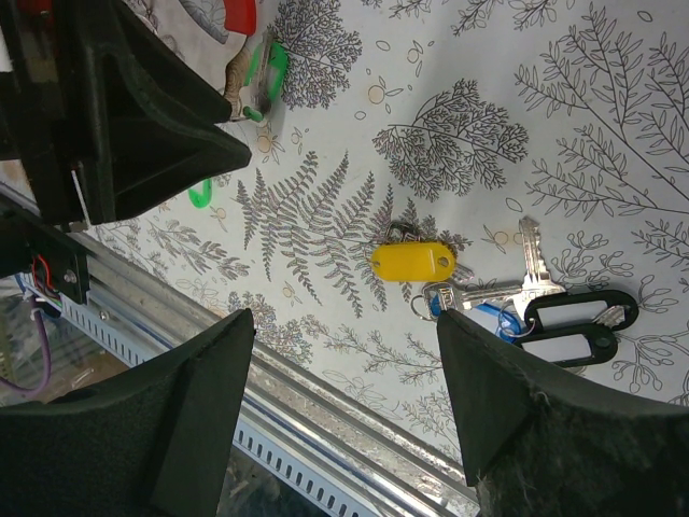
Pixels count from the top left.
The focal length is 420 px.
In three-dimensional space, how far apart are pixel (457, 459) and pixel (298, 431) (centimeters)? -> 13.1cm
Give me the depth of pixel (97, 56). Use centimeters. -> 11.8cm
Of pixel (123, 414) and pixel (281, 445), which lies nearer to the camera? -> pixel (123, 414)
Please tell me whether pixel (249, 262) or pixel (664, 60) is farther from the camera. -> pixel (249, 262)
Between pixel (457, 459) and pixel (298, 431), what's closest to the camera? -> pixel (457, 459)
